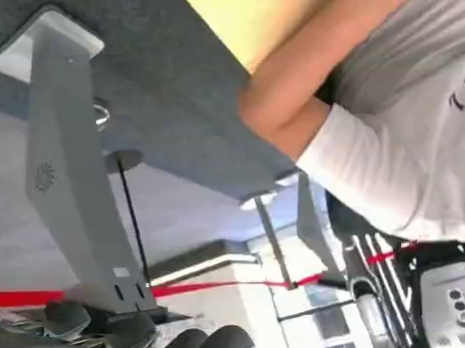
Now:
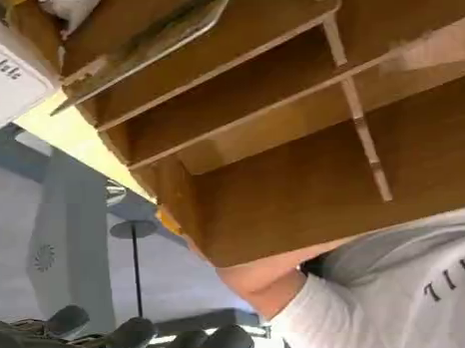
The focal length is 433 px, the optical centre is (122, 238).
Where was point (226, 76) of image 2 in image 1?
out of view
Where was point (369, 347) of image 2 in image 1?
[401, 165]
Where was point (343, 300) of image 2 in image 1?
[370, 126]
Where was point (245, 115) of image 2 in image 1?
out of view
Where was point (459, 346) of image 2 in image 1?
out of view
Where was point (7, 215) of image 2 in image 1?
out of view
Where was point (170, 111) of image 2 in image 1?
out of view
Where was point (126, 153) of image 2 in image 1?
out of view
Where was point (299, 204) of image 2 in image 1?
out of view
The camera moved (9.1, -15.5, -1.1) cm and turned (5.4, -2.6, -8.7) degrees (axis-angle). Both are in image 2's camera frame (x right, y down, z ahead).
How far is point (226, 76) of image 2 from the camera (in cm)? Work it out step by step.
Match in image 1: out of view, so can't triangulate
Estimated depth ≈ 18.9 cm
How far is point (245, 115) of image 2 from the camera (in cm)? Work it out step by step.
Match in image 1: out of view, so can't triangulate
Estimated depth ≈ 17.7 cm
